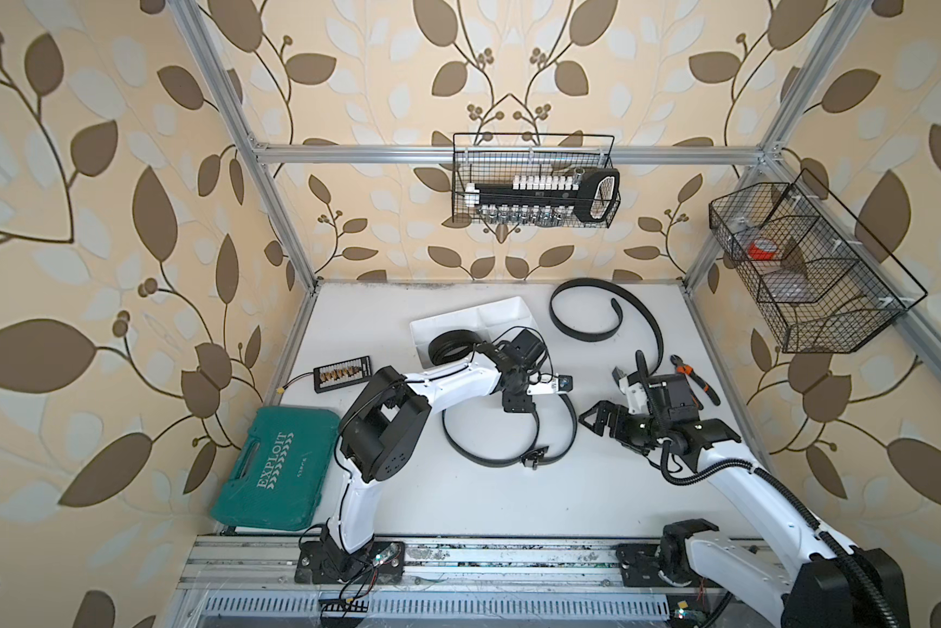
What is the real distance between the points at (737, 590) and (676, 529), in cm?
12.4
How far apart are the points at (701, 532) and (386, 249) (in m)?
0.992
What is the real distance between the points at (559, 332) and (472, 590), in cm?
64.4
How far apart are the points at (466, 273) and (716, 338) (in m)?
0.761
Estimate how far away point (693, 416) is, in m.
0.656
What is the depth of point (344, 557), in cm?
63.1
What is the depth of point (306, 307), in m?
1.237
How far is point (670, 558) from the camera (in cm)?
66.7
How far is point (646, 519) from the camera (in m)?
0.810
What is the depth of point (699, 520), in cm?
69.0
